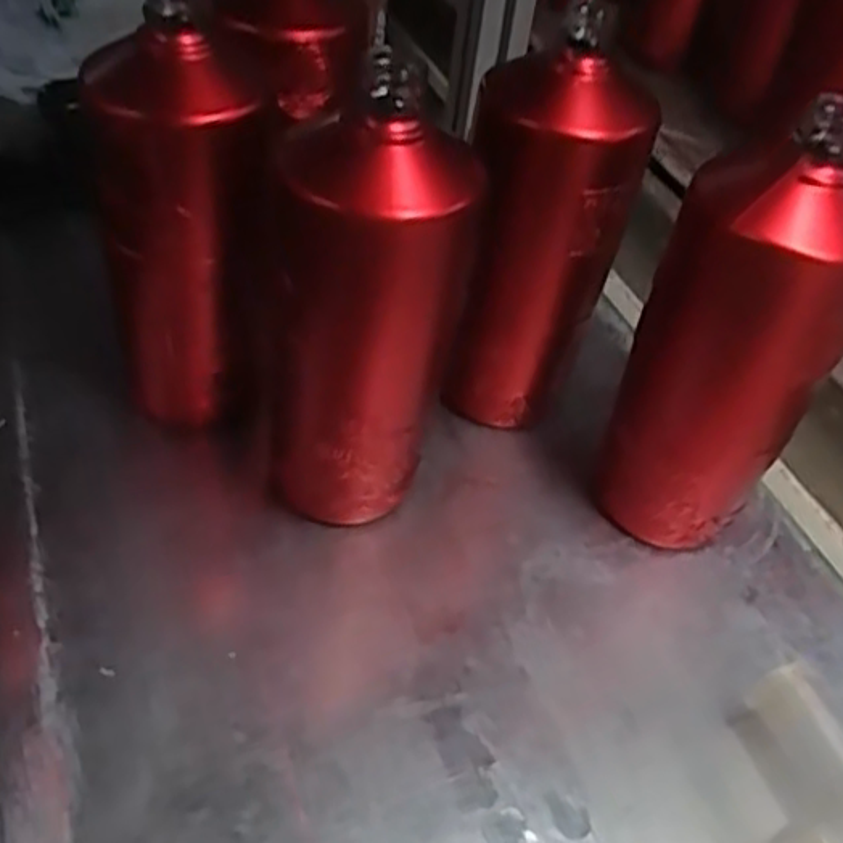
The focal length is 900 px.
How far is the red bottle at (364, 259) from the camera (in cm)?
40.5
